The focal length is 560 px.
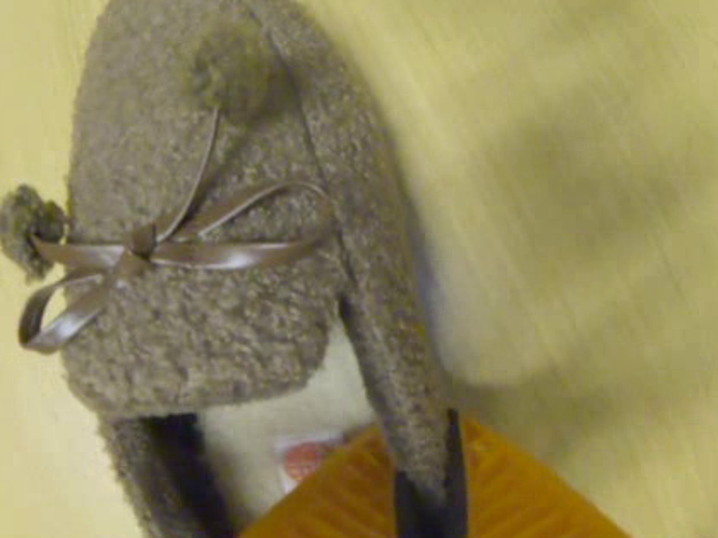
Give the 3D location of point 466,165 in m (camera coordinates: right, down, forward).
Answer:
(0.035, -0.039, 0.180)

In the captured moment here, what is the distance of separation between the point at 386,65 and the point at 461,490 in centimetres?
15.4

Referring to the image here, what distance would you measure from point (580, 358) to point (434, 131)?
101 millimetres

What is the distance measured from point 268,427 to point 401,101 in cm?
12.9

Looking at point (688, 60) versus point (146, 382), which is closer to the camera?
point (146, 382)

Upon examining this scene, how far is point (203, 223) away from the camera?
118 millimetres

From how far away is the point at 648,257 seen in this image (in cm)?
17.5

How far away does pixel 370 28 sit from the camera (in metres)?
0.184

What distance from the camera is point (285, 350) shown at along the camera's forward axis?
116mm

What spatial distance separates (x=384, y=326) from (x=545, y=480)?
0.174 ft

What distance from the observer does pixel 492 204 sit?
17.9 cm

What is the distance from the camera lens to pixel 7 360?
0.186m

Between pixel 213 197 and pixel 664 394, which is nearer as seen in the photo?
pixel 213 197

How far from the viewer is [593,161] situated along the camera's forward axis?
0.583ft

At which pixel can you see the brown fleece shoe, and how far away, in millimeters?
(220,209), 119 millimeters

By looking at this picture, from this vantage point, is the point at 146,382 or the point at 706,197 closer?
the point at 146,382

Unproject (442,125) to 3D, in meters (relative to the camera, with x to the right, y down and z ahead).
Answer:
(0.028, -0.055, 0.181)

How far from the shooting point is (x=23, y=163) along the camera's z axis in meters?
0.190

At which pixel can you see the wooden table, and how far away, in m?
(700,89), 0.175 m
